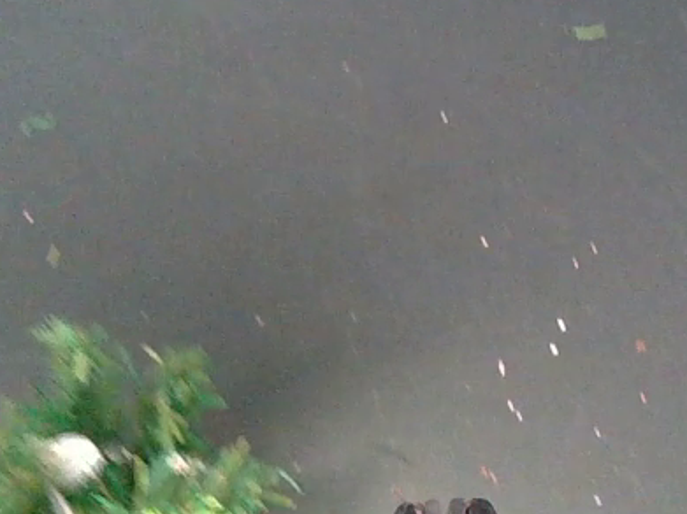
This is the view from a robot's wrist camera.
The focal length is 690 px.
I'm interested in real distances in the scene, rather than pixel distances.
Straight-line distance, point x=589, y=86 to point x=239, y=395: 26.6 cm.
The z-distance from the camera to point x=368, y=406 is 37.3 cm.
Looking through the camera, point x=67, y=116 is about 43.5 cm away.
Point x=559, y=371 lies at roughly 36.1 cm from the camera.
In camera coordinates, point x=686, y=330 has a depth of 35.6 cm.
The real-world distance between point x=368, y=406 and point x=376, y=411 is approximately 0.6 cm.
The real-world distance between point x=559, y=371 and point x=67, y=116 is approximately 32.4 cm.
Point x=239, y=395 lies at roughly 38.4 cm from the camera.
